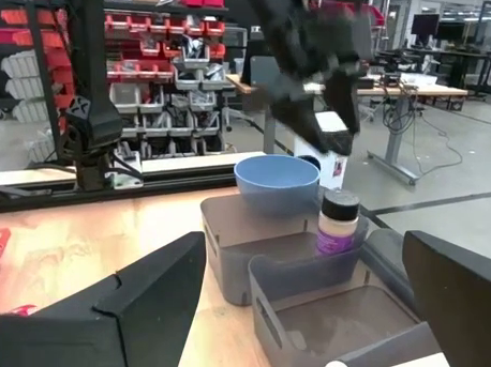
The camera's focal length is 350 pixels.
Which way to the purple label near (335,243) from the tool tip, left or right?
A: left
B: right

B

How far should the end effector advance along its axis to be level with the purple label near (335,243)?
A: 27.5 centimeters
B: 5.1 centimeters
C: 15.6 centimeters
D: 8.9 centimeters

A

